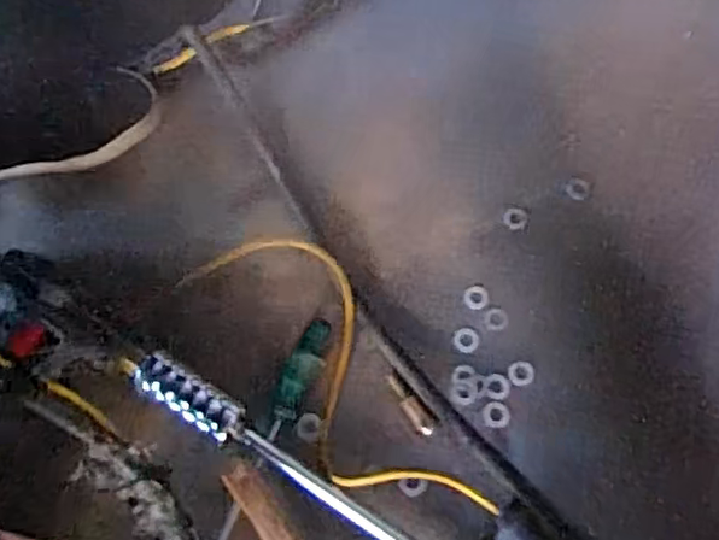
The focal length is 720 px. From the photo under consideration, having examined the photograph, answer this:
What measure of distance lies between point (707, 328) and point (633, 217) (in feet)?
0.422

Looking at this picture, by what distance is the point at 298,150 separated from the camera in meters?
0.774

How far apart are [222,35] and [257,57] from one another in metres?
0.045

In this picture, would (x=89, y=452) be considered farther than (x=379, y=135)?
No

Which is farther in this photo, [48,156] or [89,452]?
[48,156]

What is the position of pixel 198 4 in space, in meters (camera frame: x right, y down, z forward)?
(-0.176, -0.291, 0.789)

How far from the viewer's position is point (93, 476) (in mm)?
567

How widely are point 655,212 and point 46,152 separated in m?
0.639

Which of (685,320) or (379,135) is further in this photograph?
(379,135)

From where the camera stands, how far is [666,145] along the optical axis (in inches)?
29.70

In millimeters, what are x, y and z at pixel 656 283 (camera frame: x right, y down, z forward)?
(287, 13, 695)

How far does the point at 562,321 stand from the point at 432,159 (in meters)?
0.218

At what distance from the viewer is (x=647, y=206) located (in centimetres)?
72.8

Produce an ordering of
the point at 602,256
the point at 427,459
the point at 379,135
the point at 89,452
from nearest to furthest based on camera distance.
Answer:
the point at 89,452
the point at 427,459
the point at 602,256
the point at 379,135

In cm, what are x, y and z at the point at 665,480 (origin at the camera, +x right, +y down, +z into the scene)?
(26.4, 18.2, 62.3)

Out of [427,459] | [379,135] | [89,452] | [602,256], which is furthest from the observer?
[379,135]

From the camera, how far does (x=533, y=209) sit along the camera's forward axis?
737 millimetres

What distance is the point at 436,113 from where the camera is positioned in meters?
0.786

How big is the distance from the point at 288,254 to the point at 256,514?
0.812 feet

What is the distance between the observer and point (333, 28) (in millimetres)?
827

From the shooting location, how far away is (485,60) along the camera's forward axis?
0.807 metres

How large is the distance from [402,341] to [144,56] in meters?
0.426

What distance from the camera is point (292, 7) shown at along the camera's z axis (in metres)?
0.832
